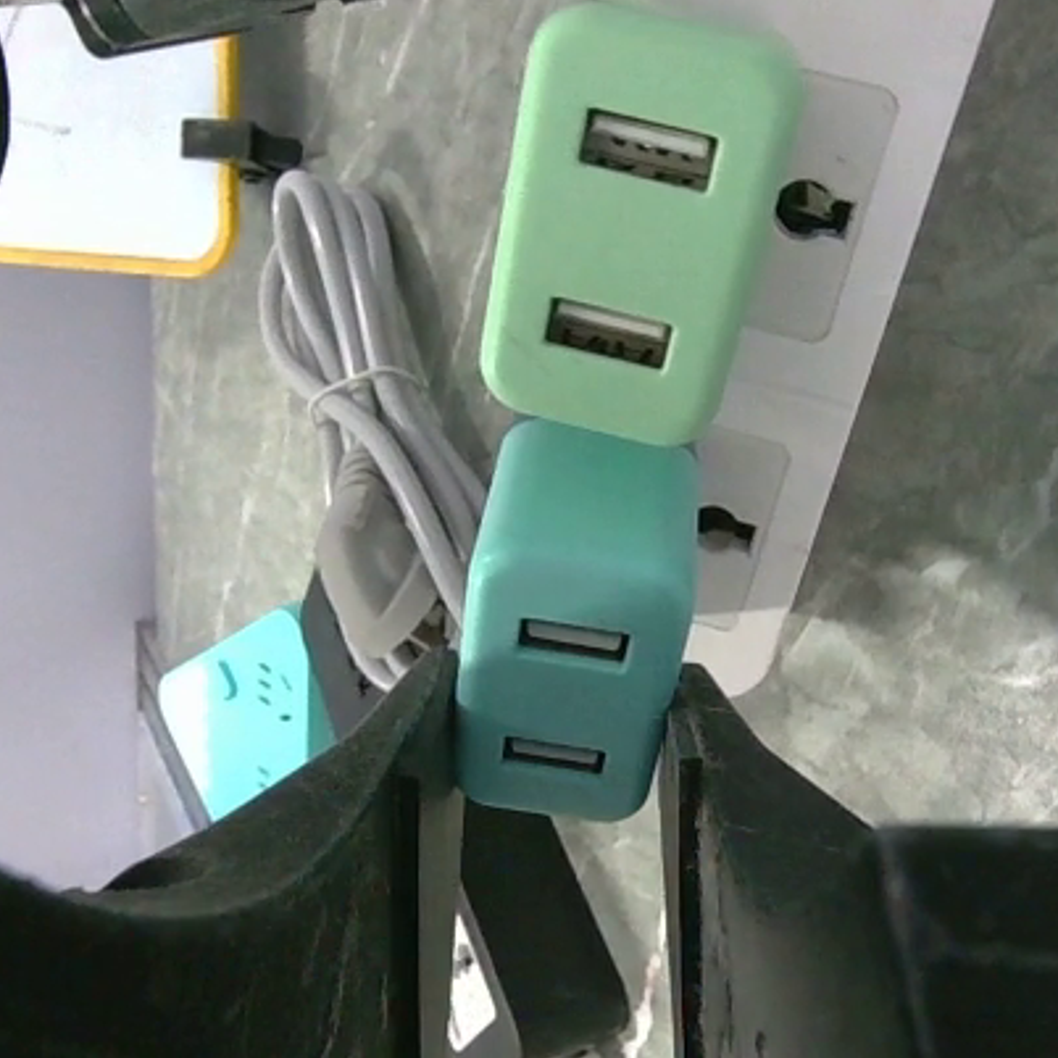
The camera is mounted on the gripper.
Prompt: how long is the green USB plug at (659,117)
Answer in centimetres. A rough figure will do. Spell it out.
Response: four centimetres

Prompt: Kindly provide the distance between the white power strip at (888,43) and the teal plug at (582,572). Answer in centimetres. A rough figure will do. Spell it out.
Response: seven centimetres

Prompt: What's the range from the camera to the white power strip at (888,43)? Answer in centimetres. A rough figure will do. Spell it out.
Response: twelve centimetres

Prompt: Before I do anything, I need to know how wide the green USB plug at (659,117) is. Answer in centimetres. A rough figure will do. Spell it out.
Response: three centimetres

